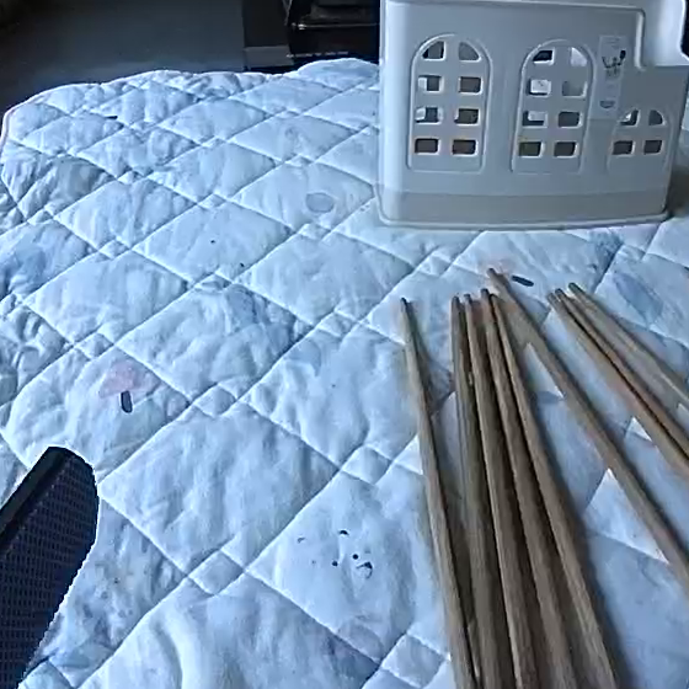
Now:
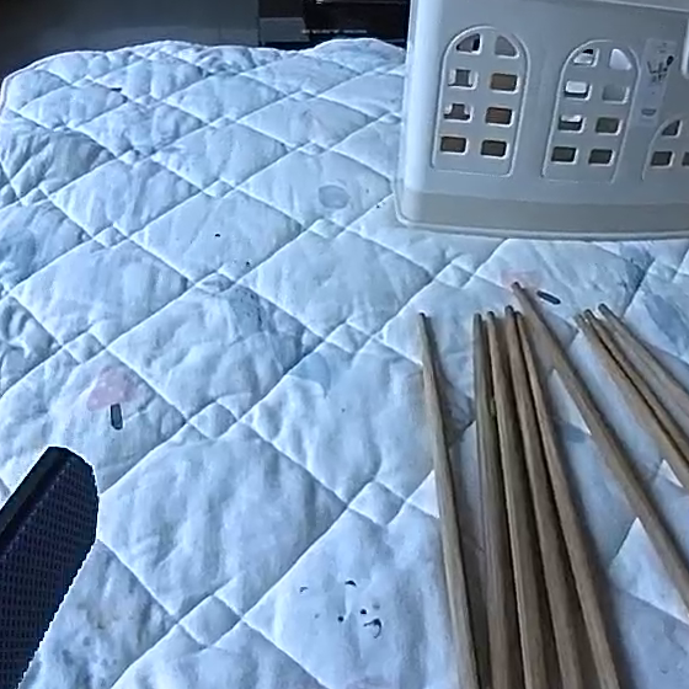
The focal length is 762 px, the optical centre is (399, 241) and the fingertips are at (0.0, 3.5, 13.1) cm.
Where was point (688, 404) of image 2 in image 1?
[656, 368]
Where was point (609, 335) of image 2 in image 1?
[580, 311]
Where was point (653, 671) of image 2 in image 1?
[629, 602]
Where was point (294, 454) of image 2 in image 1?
[290, 426]
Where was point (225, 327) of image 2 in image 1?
[224, 321]
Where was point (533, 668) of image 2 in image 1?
[514, 603]
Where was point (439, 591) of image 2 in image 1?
[424, 537]
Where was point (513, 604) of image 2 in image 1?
[494, 548]
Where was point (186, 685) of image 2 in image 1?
[196, 628]
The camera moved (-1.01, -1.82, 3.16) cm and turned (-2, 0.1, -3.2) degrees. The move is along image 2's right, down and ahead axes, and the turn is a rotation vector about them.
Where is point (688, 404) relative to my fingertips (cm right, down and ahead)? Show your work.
Same point in image 1: (656, 368)
Lens distortion: too large to triangulate
Estimated depth ≈ 32.1 cm
Right of the camera ≈ 13.1 cm
Down from the camera ≈ 7.3 cm
From the fingertips = (right, down, depth) − fingertips = (13.1, 7.3, 32.1) − (0.0, 3.5, 13.1) = (13.1, 3.8, 19.0) cm
Between the fingers? no
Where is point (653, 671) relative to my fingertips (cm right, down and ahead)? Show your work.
Same point in image 1: (629, 602)
Lens distortion: too large to triangulate
Estimated depth ≈ 21.3 cm
Right of the camera ≈ 8.4 cm
Down from the camera ≈ 14.2 cm
From the fingertips = (right, down, depth) − fingertips = (8.4, 14.2, 21.3) − (0.0, 3.5, 13.1) = (8.4, 10.7, 8.2) cm
Between the fingers? no
